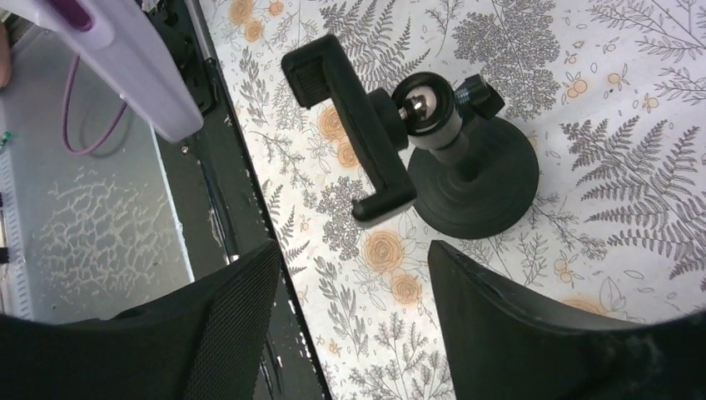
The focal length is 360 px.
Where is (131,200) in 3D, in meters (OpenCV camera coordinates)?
(-0.316, -0.005, 0.501)

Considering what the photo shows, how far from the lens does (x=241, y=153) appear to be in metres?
0.434

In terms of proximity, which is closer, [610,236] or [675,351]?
[675,351]

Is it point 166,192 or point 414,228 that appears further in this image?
point 166,192

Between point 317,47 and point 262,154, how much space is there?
303mm

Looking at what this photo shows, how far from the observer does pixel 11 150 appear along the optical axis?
0.642 m

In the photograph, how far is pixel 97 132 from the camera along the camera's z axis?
0.549 meters

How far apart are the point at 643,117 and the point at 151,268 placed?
556 mm

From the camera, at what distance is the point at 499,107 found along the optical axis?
0.598 feet

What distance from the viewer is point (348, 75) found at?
0.436ft

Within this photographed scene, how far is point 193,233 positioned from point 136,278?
4.62 inches

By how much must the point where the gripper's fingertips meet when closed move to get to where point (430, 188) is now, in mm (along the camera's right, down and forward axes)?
(68, -32, 178)

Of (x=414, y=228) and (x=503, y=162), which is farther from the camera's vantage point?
(x=414, y=228)

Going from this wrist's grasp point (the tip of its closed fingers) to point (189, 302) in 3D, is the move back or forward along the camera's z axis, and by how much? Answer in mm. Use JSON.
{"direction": "back", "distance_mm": 66}

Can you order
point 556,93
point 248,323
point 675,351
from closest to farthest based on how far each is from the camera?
point 675,351 < point 248,323 < point 556,93

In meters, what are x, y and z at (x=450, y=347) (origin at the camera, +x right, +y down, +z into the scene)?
(0.031, 0.047, 0.119)

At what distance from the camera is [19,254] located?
23.62 inches

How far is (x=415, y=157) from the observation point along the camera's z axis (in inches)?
13.31

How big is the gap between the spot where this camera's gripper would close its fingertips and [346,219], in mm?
223

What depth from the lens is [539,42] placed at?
0.316 meters

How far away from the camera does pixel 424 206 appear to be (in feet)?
1.092

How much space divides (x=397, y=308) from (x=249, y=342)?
250 millimetres

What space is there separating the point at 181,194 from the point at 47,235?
0.299 m

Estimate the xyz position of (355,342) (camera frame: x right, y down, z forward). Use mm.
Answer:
(-1, 136, 355)

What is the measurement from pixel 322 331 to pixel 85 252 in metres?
0.408

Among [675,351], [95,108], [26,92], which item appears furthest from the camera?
[26,92]

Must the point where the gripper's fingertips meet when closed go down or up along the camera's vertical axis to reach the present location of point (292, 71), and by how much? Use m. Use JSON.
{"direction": "up", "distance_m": 0.069}
